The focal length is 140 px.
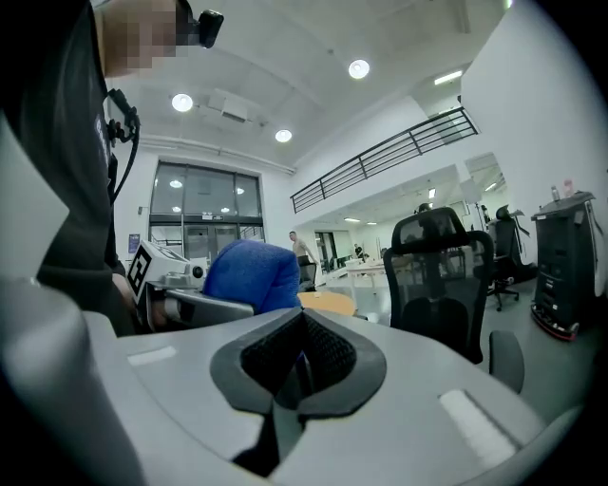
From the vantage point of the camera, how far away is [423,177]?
2639 mm

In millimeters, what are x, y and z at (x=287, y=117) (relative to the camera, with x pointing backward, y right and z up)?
(-3774, -553, 3782)

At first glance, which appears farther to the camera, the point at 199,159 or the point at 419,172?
the point at 199,159

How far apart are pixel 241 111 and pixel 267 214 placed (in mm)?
3175

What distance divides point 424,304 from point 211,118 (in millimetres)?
5534

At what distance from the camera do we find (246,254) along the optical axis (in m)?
0.141

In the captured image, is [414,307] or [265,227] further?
[265,227]

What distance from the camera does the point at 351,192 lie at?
12.913 ft

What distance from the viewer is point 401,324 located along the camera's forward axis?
1.835 feet

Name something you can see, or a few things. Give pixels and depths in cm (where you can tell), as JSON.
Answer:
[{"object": "chair", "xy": [442, 276]}, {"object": "cloth", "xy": [250, 276], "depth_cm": 13.3}]

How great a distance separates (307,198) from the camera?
511.1cm

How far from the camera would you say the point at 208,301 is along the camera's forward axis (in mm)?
112

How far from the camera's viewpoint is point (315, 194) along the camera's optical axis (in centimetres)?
485.6

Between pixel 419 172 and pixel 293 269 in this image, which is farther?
pixel 419 172

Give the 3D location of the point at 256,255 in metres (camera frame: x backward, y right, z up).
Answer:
(-0.141, -0.050, -0.020)

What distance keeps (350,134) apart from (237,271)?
5191mm

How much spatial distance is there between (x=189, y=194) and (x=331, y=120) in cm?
501.0

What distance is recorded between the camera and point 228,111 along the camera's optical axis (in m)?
2.537
